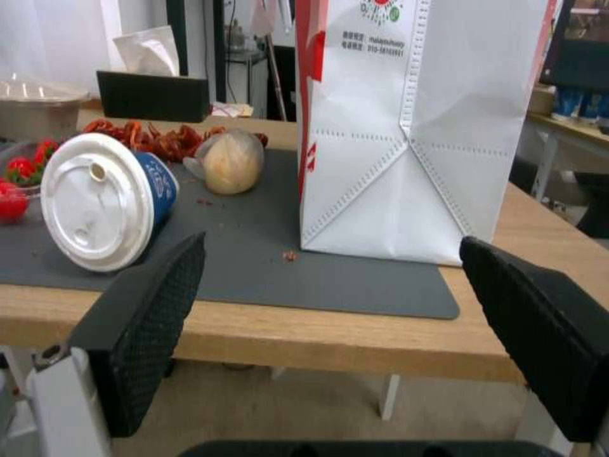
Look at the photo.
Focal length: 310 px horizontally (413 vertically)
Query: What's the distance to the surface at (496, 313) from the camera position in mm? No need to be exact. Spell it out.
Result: one hundred millimetres
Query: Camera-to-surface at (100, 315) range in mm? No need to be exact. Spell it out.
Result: seventy-seven millimetres
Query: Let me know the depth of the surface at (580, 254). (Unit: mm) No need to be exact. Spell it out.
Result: three hundred ninety millimetres
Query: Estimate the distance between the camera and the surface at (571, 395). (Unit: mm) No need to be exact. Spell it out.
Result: seventy-two millimetres
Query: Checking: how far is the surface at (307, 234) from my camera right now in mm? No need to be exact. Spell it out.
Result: three hundred twenty-one millimetres
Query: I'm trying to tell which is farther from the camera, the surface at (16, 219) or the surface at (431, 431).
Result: the surface at (431, 431)
